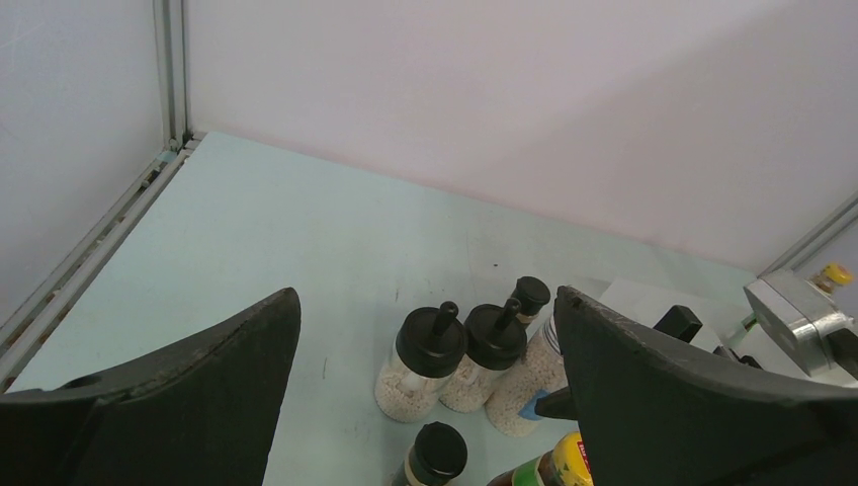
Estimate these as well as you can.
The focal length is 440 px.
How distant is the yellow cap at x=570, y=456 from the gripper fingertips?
16.3 centimeters
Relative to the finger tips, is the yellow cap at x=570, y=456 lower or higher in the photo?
lower
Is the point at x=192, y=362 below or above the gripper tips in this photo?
below
